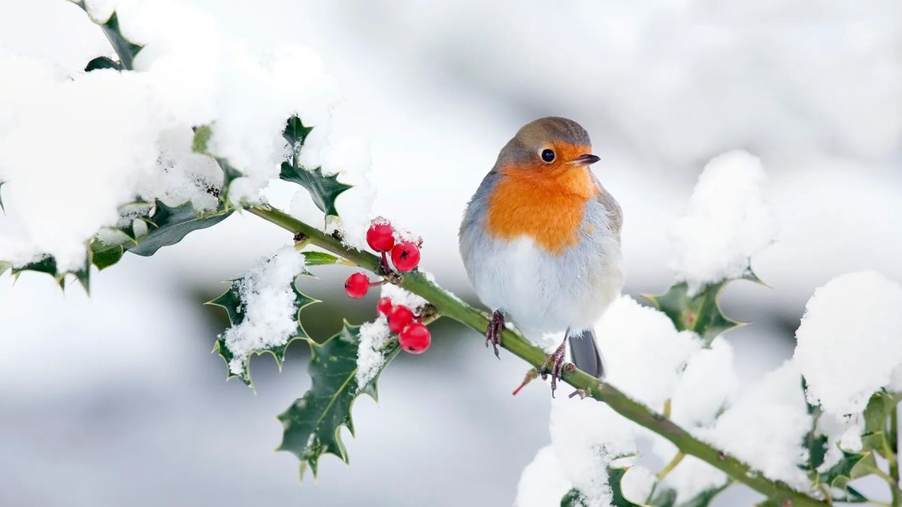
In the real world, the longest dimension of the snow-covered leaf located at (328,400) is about 56mm.
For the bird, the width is 75mm.
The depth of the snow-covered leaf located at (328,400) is 478mm.
